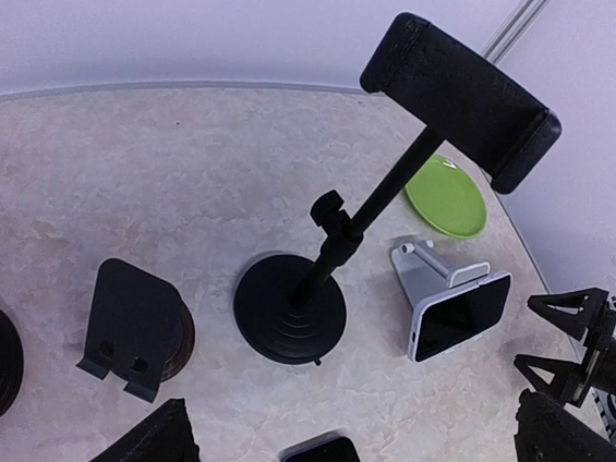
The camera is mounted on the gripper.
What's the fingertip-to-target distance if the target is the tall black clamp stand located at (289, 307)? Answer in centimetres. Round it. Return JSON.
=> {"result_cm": 27}
